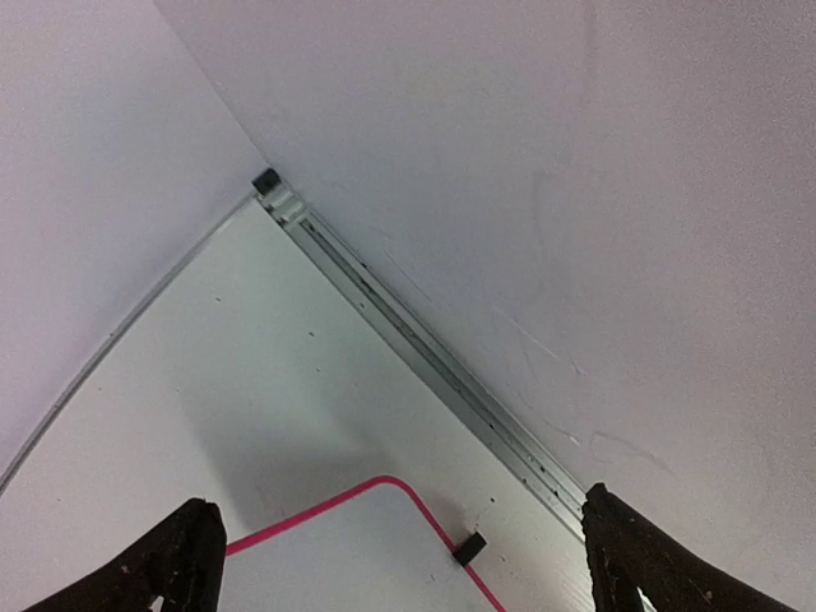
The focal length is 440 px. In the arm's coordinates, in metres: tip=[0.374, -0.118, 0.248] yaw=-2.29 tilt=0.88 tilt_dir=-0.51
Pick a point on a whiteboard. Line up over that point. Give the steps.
Whiteboard: pixel (370, 561)
Going straight down, the gripper lands at: (480, 491)
Offset right in the picture ~ -0.091 m
Offset up in the picture ~ -0.060 m
Picture right, in the arm's axes = (cos(yaw), sin(yaw)) = (cos(-2.29), sin(-2.29)) = (-0.659, -0.752)
Picture up, in the arm's axes = (-sin(yaw), cos(yaw)) = (0.752, -0.659)
Move = offset right * picture right + offset up * picture up = -0.091 * (-0.659, -0.752) + (-0.060) * (0.752, -0.659) = (0.015, 0.108) m
Target = tip + move = (0.374, -0.118) + (0.015, 0.108) = (0.389, -0.010) m
Distance to move = sqrt(0.015**2 + 0.108**2) = 0.109 m
Lined up before moving (within 0.02 m)? 0.109 >= 0.02, so no
